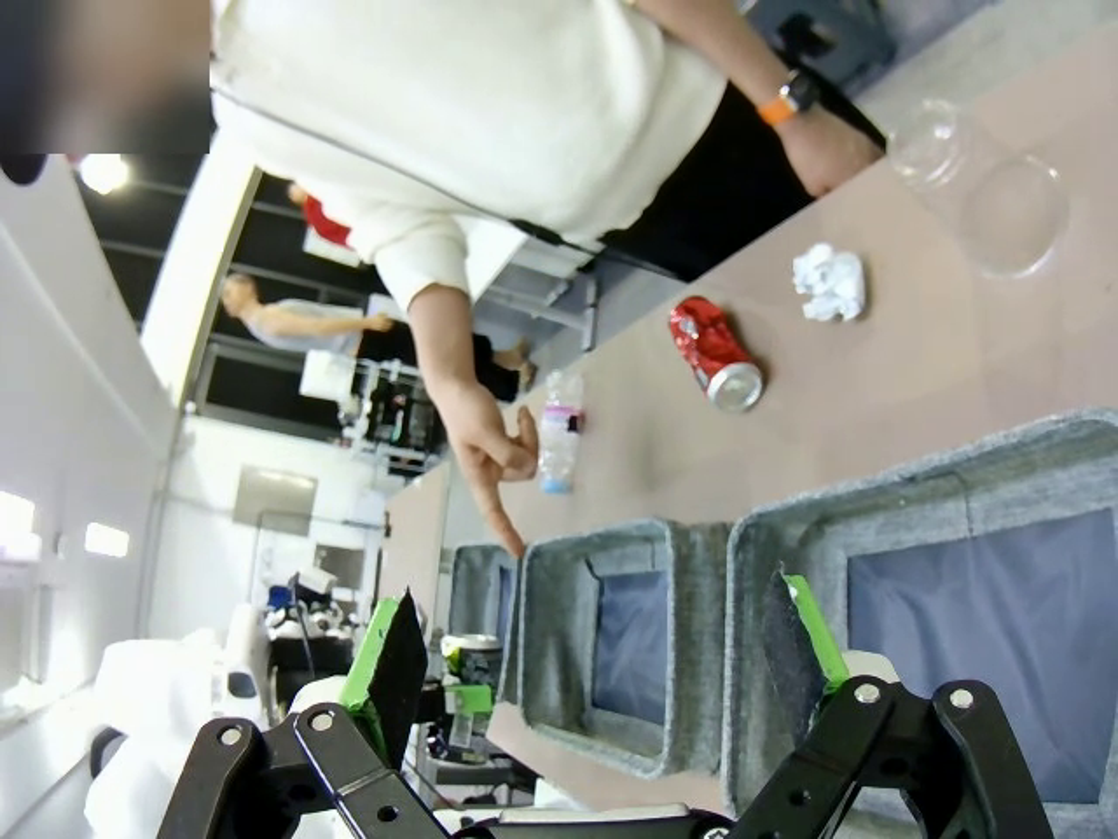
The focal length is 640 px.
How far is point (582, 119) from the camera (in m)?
0.586
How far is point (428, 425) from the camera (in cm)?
426.7
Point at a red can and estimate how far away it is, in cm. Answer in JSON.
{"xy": [724, 367], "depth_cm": 53.4}
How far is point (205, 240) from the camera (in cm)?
529.0
